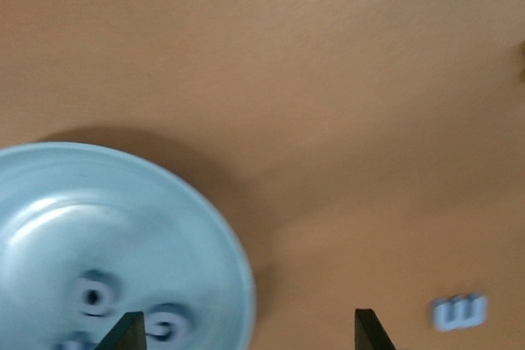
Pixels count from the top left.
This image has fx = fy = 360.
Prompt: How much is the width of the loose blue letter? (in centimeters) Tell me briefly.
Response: I'd estimate 2.5 centimetres.

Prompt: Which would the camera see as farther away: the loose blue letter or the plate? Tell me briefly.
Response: The loose blue letter.

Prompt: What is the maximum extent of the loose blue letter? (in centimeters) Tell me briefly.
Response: Estimated 4.1 centimetres.

